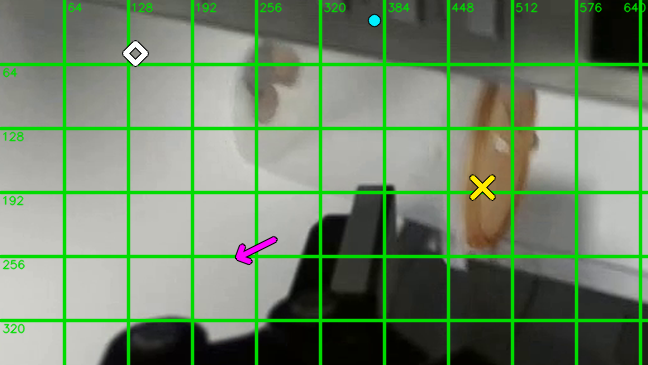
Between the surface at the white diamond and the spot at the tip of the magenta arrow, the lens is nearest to the surface at the white diamond.
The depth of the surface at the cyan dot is 238 millimetres.
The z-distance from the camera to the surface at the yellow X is 406 millimetres.
